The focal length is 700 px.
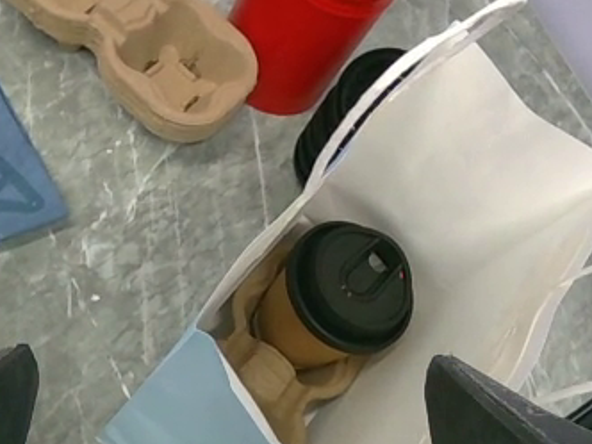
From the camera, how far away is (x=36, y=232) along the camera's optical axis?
49.6 centimetres

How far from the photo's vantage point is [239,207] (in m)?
0.570

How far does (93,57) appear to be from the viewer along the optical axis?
0.574 meters

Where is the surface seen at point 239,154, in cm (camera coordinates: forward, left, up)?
(59.1, 4.8, 5.6)

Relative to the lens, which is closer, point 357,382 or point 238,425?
point 238,425

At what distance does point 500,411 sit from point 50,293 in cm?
42.7

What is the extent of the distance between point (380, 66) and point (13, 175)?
0.284 m

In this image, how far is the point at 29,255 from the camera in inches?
19.17

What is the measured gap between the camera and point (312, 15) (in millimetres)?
516

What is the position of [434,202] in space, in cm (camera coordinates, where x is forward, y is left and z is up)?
(42.1, -8.1, 1.1)

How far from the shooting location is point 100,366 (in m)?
0.474

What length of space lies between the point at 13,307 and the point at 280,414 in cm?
19.8

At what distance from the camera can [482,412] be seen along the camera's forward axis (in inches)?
4.44

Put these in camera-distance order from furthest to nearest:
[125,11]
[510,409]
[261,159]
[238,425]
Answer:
[261,159]
[125,11]
[238,425]
[510,409]

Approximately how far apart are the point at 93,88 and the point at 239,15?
130mm

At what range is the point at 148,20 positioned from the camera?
532 millimetres

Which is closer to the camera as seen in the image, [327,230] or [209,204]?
[327,230]

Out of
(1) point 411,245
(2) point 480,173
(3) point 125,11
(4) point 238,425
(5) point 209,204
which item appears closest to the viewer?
(4) point 238,425

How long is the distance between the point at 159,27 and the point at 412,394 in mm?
343

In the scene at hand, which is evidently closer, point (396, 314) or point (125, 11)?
point (396, 314)

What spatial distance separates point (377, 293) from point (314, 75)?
0.738 feet

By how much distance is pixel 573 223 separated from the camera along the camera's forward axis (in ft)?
1.145

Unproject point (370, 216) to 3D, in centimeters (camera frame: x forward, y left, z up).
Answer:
(47.1, -4.9, 0.3)
